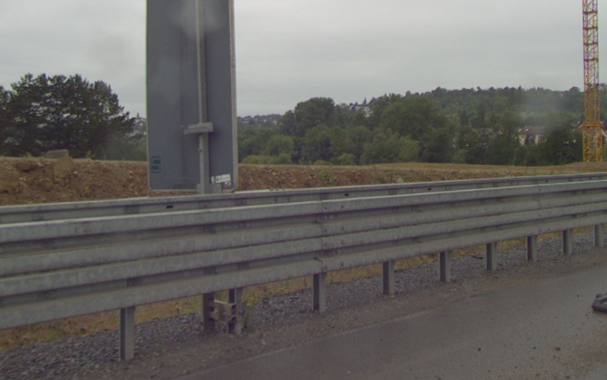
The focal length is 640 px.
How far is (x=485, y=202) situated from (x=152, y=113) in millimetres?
4029

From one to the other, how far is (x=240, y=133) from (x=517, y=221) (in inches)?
174

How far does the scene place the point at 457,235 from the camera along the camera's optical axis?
7.34 m

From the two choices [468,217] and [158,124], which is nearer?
[158,124]

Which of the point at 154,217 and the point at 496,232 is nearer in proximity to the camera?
the point at 154,217

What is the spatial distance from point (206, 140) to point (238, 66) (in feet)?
2.21

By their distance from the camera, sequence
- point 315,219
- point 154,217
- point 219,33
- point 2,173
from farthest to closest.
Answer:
point 2,173 > point 315,219 > point 219,33 > point 154,217

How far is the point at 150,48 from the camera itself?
6000mm

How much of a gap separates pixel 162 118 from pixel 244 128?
3.46 feet

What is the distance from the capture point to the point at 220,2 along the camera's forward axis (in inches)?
211

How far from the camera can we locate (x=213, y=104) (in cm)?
552

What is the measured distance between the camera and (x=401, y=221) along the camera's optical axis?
6596 mm

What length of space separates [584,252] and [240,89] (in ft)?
20.6

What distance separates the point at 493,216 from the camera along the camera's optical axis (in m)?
7.76

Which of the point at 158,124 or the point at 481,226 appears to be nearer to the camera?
the point at 158,124

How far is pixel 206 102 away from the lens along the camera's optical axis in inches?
216

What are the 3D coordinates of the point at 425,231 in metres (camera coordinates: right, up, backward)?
(1.25, -0.40, -6.84)

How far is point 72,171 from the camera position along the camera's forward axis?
40.7ft

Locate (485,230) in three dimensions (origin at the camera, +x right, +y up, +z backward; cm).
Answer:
(210, -43, -773)

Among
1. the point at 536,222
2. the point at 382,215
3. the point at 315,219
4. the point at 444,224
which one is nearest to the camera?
the point at 315,219

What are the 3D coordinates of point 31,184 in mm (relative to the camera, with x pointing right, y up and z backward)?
(-5148, 90, -11810)

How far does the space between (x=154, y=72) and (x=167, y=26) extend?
0.44 metres

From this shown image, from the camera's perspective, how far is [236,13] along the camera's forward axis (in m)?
5.29
